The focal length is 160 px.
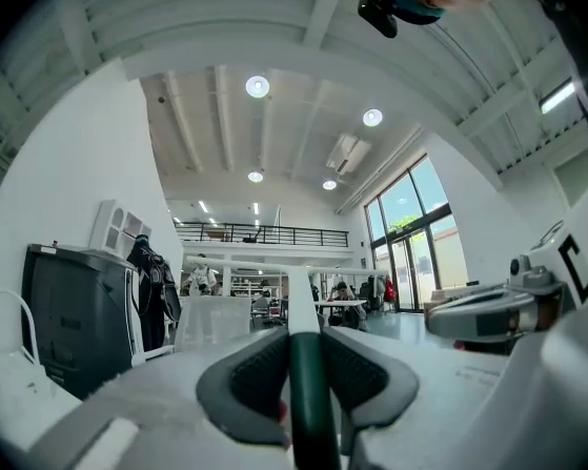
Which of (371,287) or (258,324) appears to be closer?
(258,324)

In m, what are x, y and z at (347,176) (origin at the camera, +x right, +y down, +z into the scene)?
(2.050, -2.301, 5.808)

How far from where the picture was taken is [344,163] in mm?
4417

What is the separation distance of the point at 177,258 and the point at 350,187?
6430 millimetres

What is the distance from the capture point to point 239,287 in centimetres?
571.3

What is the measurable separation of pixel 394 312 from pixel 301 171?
614.2 cm

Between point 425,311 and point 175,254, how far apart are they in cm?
582.1

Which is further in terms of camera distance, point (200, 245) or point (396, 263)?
point (200, 245)

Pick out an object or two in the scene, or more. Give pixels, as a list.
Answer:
- long white blade [302, 302]
- dark green handle [311, 415]

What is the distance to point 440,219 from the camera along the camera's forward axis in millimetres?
3039

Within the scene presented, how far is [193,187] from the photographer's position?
229.03 inches

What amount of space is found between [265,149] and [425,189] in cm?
517.6

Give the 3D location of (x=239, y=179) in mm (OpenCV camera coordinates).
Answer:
(-2275, -2346, 6334)

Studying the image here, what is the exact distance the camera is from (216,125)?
14.622 feet

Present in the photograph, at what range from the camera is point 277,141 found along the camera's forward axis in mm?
5098

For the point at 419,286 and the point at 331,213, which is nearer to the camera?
the point at 419,286

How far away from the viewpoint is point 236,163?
19.876 ft

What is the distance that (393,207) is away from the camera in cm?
463.3
